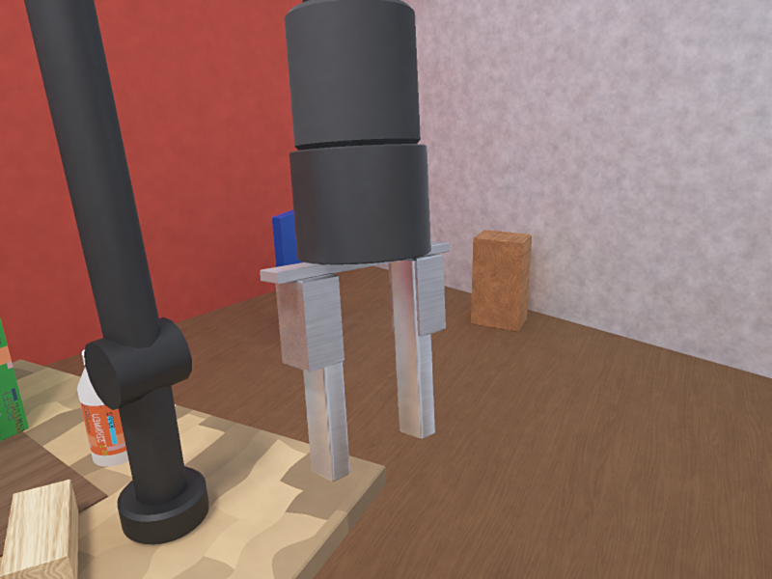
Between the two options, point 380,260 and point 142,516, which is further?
point 142,516

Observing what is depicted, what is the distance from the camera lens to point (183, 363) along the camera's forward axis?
0.569 m

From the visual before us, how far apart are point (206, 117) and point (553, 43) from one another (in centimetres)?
178.1

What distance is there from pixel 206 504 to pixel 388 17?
51.3 centimetres

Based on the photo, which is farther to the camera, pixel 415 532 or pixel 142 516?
pixel 415 532

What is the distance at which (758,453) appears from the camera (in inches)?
84.19

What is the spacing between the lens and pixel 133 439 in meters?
0.570

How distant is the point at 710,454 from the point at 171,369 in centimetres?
212.4

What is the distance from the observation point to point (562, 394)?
8.348ft

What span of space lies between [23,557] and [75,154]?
34.3cm

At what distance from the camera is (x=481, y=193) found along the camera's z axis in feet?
11.263

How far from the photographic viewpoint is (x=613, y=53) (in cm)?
273.2

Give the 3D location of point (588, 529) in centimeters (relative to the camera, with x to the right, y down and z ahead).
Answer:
(59.7, 70.8, 181.1)

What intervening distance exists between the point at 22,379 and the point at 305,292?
0.798 m

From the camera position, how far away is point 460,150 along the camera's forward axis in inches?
135.88

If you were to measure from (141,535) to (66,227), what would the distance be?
262.2 cm

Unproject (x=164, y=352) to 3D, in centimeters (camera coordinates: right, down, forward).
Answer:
(-20.0, 5.7, 55.4)

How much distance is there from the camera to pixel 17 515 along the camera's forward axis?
57.2 cm

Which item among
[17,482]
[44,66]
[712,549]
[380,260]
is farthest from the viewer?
[712,549]

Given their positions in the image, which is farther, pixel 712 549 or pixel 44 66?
pixel 712 549

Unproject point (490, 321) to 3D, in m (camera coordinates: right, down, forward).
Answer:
(0.543, 0.168, 3.185)

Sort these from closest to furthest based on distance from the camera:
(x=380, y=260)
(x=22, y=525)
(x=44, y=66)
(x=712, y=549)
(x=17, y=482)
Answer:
(x=380, y=260) → (x=44, y=66) → (x=22, y=525) → (x=17, y=482) → (x=712, y=549)

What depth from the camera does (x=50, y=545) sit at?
535mm
